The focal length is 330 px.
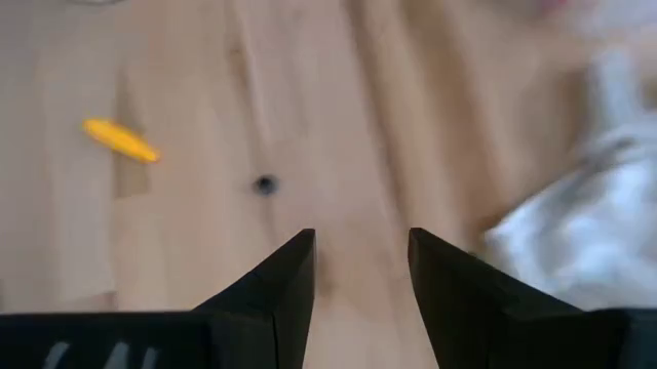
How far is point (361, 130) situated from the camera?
0.864 ft

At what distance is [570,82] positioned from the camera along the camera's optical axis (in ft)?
0.854

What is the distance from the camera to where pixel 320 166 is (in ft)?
0.853

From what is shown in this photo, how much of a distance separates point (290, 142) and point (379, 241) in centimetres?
10.3

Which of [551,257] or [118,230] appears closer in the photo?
[551,257]

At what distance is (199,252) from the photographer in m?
0.251

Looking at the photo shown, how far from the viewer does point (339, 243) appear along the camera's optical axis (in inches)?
9.84

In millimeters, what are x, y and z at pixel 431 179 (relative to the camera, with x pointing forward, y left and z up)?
(256, -75, 4)

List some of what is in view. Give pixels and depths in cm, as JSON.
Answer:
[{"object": "tiny dark berry", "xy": [266, 185], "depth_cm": 25.1}]

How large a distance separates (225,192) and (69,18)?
0.208m

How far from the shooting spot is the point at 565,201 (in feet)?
0.788

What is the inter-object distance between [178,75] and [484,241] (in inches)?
10.90

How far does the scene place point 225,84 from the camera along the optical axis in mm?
272

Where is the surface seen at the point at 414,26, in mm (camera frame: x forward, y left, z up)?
(274, -66, 132)

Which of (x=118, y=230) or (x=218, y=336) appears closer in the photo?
(x=218, y=336)

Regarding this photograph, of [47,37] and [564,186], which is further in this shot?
[47,37]

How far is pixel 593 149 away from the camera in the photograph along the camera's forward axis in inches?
9.32

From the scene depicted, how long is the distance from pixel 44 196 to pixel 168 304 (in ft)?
0.445
